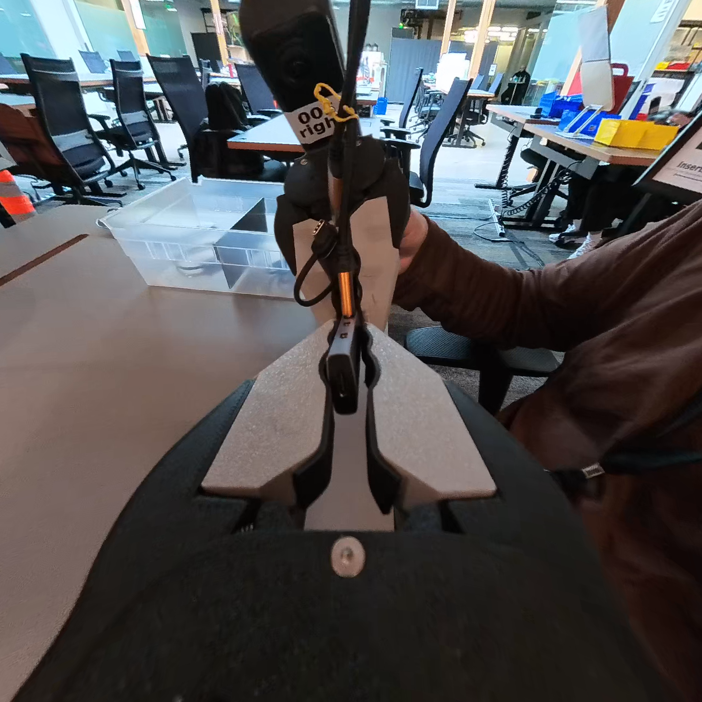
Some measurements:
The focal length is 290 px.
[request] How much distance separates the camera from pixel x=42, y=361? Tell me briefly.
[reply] From the viewpoint of this photo, pixel x=42, y=361 is 0.336 metres away.
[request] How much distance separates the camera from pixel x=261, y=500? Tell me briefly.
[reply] From the viewpoint of this photo, pixel x=261, y=500 is 0.063 metres away.
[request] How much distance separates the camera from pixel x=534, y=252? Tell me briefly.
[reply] From the viewpoint of this photo, pixel x=534, y=252 is 2.326 metres away.
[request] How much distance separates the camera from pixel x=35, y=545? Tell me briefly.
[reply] From the viewpoint of this photo, pixel x=35, y=545 is 0.210 metres away.
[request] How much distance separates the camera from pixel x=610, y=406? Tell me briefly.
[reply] From the viewpoint of this photo, pixel x=610, y=406 is 0.261 metres away.
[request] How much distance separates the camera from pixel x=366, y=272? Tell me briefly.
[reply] From the viewpoint of this photo, pixel x=366, y=272 is 0.169 metres away.
